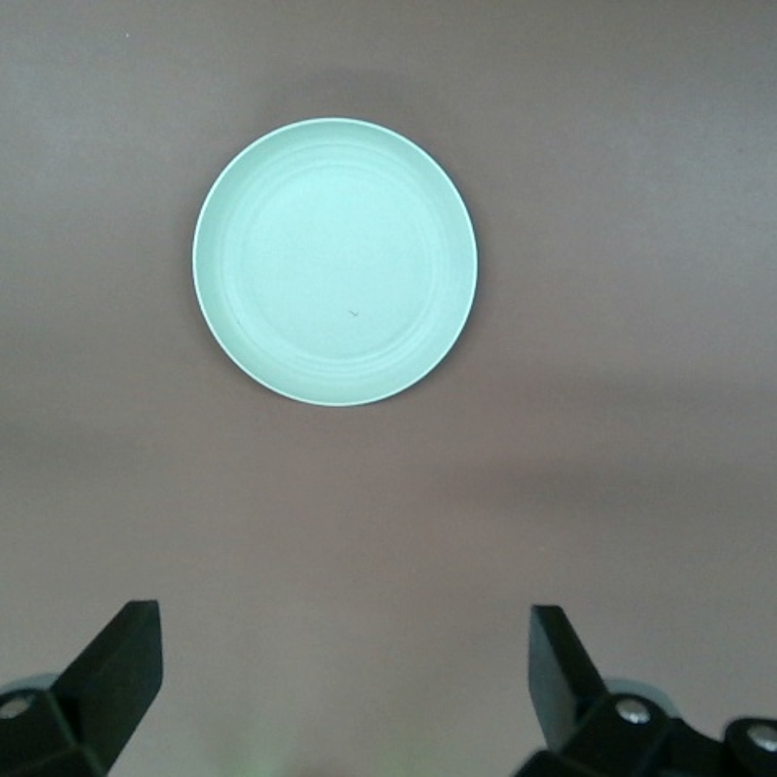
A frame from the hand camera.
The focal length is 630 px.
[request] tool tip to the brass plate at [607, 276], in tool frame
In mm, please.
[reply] Not in frame.
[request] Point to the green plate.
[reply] [334, 259]
